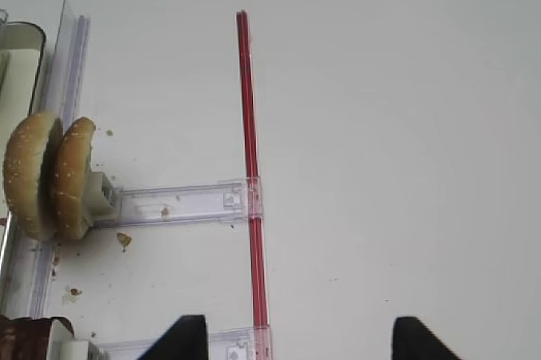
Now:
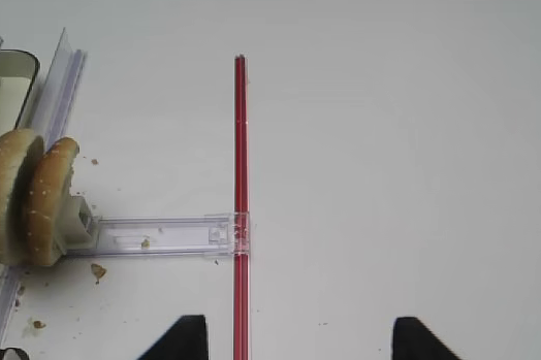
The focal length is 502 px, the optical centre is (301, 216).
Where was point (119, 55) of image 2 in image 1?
[121, 19]
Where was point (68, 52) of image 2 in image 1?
[72, 19]
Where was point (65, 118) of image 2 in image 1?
[77, 87]
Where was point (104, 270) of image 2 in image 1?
[129, 239]
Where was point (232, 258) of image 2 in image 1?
[247, 222]
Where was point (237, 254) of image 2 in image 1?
[251, 217]
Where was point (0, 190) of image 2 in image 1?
[29, 175]
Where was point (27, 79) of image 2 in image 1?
[36, 51]
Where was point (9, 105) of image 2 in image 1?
[22, 80]
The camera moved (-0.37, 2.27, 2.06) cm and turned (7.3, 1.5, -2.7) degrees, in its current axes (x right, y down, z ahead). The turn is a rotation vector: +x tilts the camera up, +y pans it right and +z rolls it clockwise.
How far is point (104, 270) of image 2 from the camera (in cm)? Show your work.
In image 1: (129, 239)
Lens distortion: small
With the camera's turn undone = (129, 239) rotated by (-7.3, -1.5, 2.7) degrees = (109, 296)
Parallax in y = 296 - 270 = 26 px
Pixels from centre = 296 - 216 = 80 px
Depth = (focal length * move down - pixels from centre * move ahead) / parallax = (502 * 2.27 - 80 * 2.06) / 26 = (1139.54 - 164.8) / 26 = 974.74 / 26 = 37.5 cm
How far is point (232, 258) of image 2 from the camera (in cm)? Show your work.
In image 1: (247, 222)
Lens distortion: small
With the camera's turn undone = (247, 222) rotated by (-7.3, -1.5, 2.7) degrees = (231, 284)
Parallax in y = 284 - 258 = 26 px
Pixels from centre = 284 - 216 = 68 px
Depth = (focal length * move down - pixels from centre * move ahead) / parallax = (502 * 2.27 - 68 * 2.06) / 26 = (1139.54 - 140.08) / 26 = 999.46 / 26 = 38.4 cm
